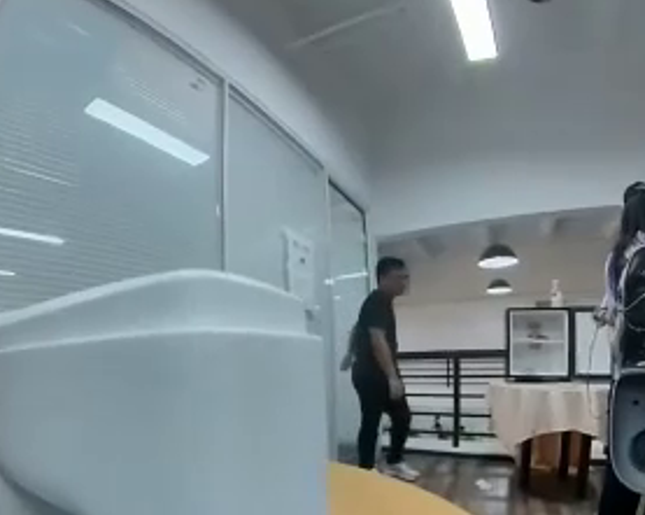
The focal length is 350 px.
(1) Range to the spot at pixel (91, 234)?
(A) 98 cm
(B) 203 cm
Solution: (A) 98 cm
(2) Is the spot at pixel (415, 89) nearer than 180 cm to the camera or not?
(A) Yes
(B) No
Solution: (B) No
(3) distance the spot at pixel (564, 189) and the spot at pixel (406, 227)
(A) 54 cm
(B) 89 cm
(C) 147 cm
Solution: (C) 147 cm
(4) What's the range from the camera to the spot at pixel (553, 234)?
(A) 971 cm
(B) 3835 cm
(C) 1929 cm
(D) 488 cm
Solution: (D) 488 cm
(5) I'm wondering how far the spot at pixel (553, 234) is from the spot at pixel (91, 234).
(A) 1038 cm
(B) 1922 cm
(C) 561 cm
(D) 3556 cm
Solution: (C) 561 cm
(6) what is distance of the spot at pixel (564, 189) to the camera
(A) 441 cm
(B) 298 cm
Solution: (B) 298 cm
(7) Estimate the distance between the camera and the spot at pixel (569, 161).
(A) 301 cm
(B) 194 cm
Solution: (A) 301 cm
(8) So how far away from us is the spot at pixel (431, 73) in this picture?
(A) 334 cm
(B) 1451 cm
(C) 696 cm
Solution: (A) 334 cm
